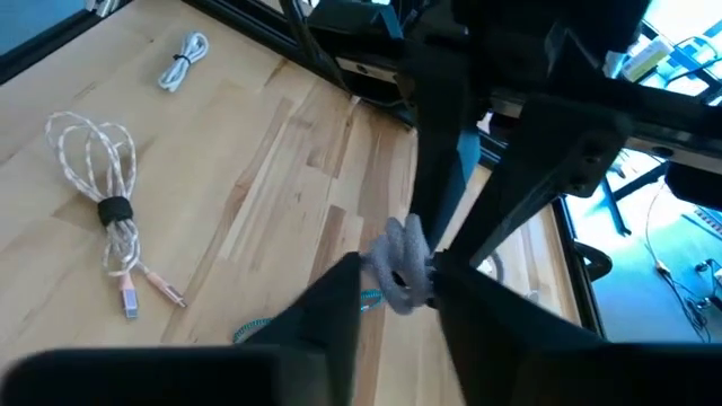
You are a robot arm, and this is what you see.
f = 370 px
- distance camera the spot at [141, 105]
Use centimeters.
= 37.7
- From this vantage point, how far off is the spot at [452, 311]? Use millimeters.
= 87
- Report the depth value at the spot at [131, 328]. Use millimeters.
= 268
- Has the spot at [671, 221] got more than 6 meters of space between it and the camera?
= no
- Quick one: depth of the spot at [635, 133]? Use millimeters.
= 116
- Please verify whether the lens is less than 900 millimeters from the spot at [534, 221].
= yes
